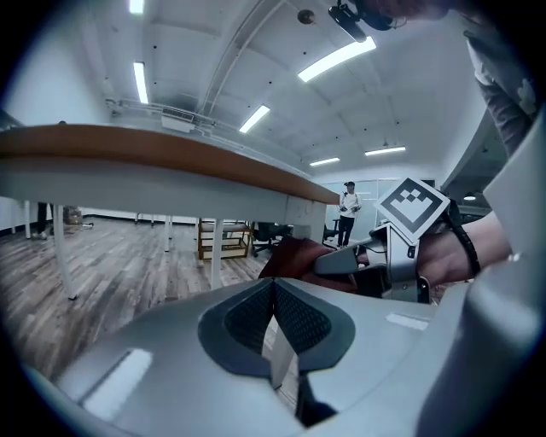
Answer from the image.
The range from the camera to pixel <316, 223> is 26 cm.
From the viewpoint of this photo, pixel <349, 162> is 474 cm away.
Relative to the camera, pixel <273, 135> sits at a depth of 449 cm.
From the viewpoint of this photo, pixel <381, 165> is 372 cm away.
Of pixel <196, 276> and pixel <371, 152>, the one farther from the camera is pixel <371, 152>.
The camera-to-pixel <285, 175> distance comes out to 16 cm.
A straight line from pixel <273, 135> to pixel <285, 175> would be 532 cm long.
